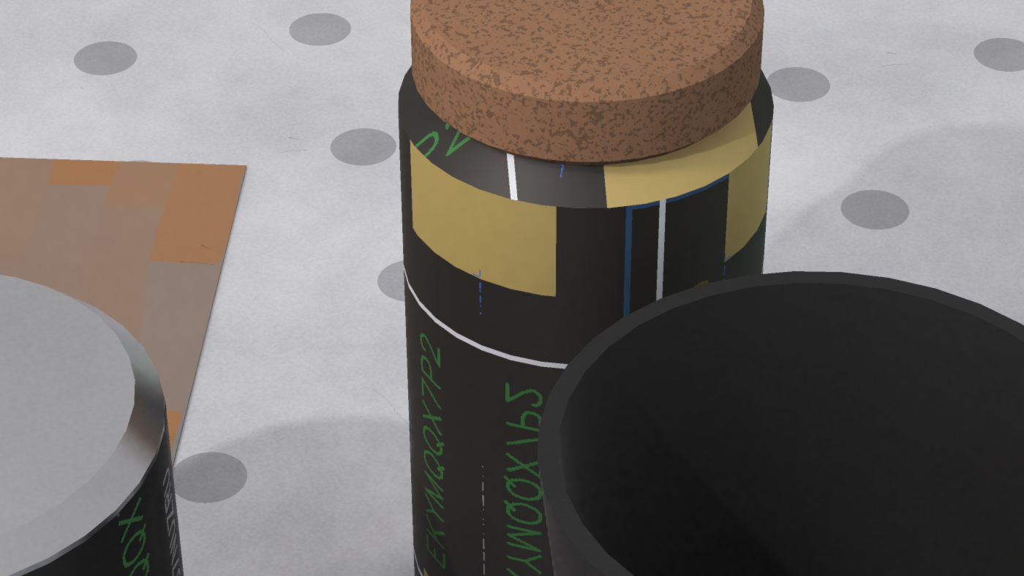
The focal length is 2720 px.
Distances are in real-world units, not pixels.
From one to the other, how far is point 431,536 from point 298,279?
13.3cm

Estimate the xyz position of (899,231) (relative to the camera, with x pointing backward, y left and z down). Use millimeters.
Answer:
(-618, -88, -13)

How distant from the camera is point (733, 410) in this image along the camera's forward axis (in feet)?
1.395

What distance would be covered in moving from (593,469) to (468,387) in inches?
1.94

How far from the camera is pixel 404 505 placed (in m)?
0.545

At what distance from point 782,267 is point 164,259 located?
0.453ft

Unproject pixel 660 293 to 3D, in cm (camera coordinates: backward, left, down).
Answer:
(-43.4, -2.4, 0.1)

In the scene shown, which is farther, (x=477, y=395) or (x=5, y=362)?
(x=477, y=395)

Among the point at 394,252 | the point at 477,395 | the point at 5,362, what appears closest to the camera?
the point at 5,362

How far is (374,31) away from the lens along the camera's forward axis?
0.687 metres

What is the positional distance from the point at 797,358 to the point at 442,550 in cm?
8.9

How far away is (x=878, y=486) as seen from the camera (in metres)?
0.432

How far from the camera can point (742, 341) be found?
41.9 centimetres

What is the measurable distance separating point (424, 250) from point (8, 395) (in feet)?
0.257

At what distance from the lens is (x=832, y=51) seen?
678 mm

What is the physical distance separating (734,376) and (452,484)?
68 mm

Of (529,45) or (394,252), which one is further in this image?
(394,252)

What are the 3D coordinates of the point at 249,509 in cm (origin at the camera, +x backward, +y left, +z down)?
(-54.4, 5.3, 4.4)

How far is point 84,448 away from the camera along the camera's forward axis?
1.276 feet

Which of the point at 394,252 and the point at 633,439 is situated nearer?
the point at 633,439

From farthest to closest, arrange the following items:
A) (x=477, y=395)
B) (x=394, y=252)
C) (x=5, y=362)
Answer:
(x=394, y=252)
(x=477, y=395)
(x=5, y=362)

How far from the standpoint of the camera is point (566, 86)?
413 mm

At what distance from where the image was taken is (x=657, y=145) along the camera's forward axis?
41.9 cm
